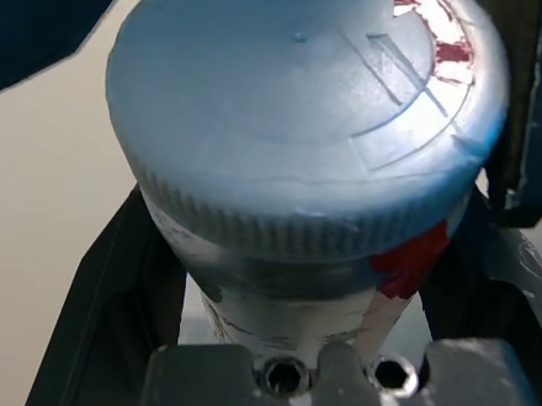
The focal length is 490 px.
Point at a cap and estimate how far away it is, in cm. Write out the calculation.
Location: (306, 89)
Edges: (107, 99), (505, 99)
Apparent span = 505 - 107 = 398 px
Actual span: about 5.4 cm
Depth = focal length * actual span / apparent span = 490 * 5.4 / 398 = 6.6 cm
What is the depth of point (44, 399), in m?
0.066
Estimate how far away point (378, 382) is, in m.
0.061
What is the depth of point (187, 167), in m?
0.060
